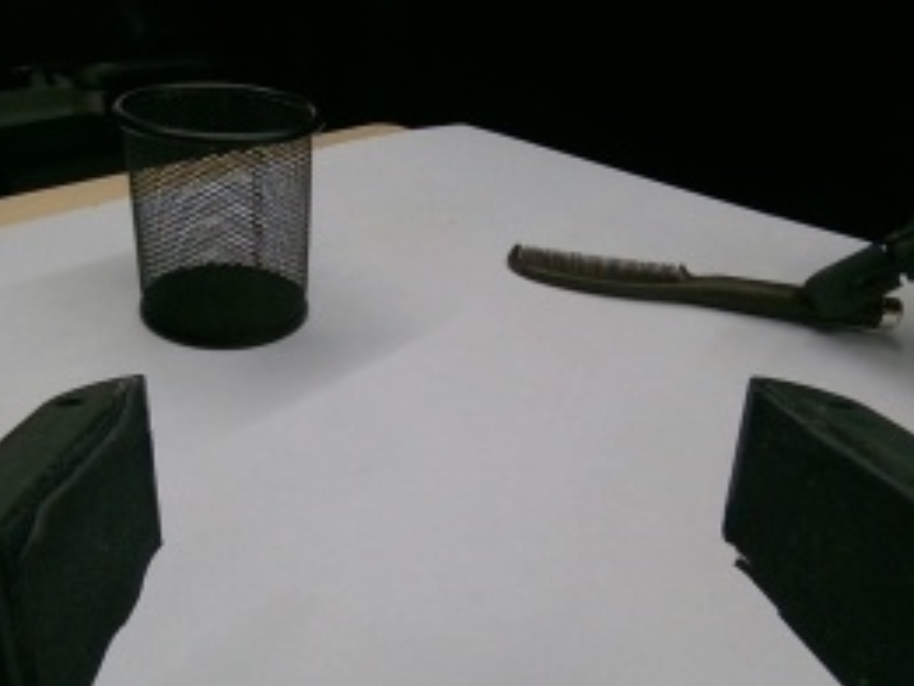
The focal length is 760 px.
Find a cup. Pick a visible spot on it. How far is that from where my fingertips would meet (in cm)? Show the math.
Where the fingertips would meet: pixel (462, 433), depth ≈ 11.2 cm
Cup: pixel (218, 211), depth ≈ 31.9 cm
Ahead = object depth - fingertip depth = 31.9 - 11.2 = 20.7 cm
Right of the fingertips ≈ -8.4 cm
Down from the fingertips ≈ -8.9 cm
Total distance = √(ahead² + right² + down²) = √(20.7² + (-8.4)² + (-8.9)²) = 24.0 cm
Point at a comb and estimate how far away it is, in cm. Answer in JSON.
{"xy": [667, 278], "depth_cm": 44.1}
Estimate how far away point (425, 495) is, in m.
0.285
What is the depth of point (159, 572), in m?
0.242
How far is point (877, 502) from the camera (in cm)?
8.0
